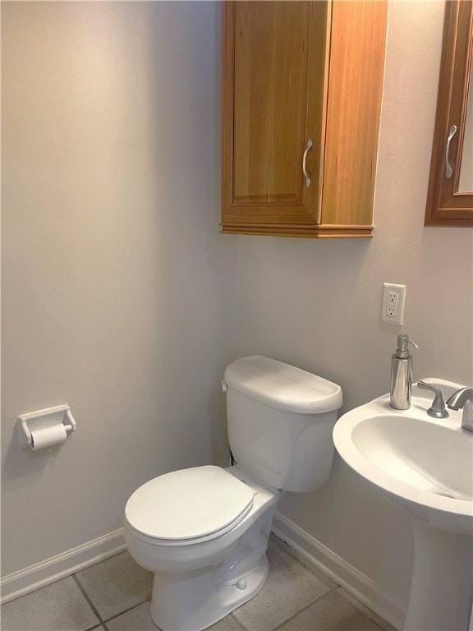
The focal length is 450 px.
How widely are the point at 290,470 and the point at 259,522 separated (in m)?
0.28

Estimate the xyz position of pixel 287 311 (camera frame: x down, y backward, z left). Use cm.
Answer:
(-1, -177, -20)

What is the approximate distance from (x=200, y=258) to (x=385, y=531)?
1193mm

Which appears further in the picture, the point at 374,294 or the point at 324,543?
the point at 324,543

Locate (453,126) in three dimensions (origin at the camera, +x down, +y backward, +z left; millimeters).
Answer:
(-492, -1181, -564)

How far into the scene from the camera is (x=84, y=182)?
4.98ft

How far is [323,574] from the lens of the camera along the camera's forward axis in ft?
5.66

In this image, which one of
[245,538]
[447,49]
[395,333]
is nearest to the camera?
[447,49]

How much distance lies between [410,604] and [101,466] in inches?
44.7

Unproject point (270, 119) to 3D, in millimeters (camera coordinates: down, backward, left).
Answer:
(-606, -1405, -105)

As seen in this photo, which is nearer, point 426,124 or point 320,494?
point 426,124

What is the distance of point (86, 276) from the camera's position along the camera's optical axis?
1.58 meters

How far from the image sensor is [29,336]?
1.50 meters

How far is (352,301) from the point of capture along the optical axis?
1515 millimetres

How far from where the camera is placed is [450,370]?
127cm

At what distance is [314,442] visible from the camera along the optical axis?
1.53 m

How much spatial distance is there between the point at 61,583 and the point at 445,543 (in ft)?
4.54

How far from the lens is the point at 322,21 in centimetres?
119

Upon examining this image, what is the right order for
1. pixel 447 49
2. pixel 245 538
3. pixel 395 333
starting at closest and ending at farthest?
pixel 447 49 → pixel 395 333 → pixel 245 538

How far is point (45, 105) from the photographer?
1406 millimetres

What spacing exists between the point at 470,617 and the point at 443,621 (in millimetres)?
66

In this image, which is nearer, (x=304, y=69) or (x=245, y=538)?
(x=304, y=69)

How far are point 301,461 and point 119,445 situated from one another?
0.72 metres
